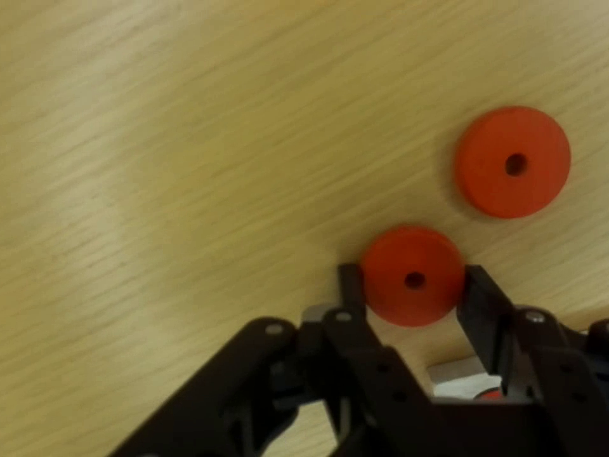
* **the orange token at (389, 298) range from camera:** 16 cm
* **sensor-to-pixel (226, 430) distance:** 9 cm
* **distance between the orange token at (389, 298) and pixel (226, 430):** 9 cm
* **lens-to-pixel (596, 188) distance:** 16 cm
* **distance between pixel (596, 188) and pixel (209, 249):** 14 cm
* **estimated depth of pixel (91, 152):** 16 cm
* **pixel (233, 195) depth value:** 16 cm
